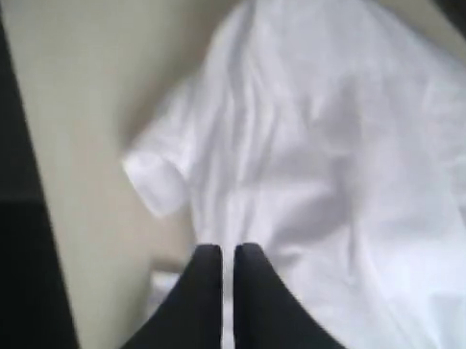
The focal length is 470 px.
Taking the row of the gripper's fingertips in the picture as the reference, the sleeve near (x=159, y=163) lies above it.
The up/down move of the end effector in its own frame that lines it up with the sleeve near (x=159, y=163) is 4.9 centimeters down.
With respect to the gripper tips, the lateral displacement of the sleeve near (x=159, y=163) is 4.4 centimeters left.
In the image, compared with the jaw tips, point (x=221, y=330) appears lower.
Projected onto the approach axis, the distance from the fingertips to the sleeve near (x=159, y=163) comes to 20.4 centimeters.
